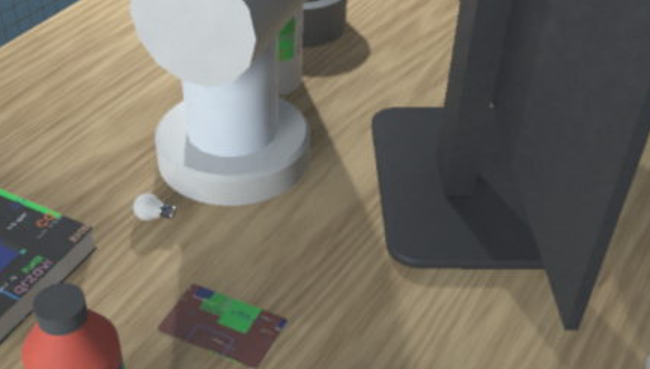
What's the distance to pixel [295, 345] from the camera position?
0.619m
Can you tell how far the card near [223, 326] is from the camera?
0.630m
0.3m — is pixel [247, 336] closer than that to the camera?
no
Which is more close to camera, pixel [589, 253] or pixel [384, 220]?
pixel [589, 253]
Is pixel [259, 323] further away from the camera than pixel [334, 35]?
no
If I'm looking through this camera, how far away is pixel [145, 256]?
0.685m
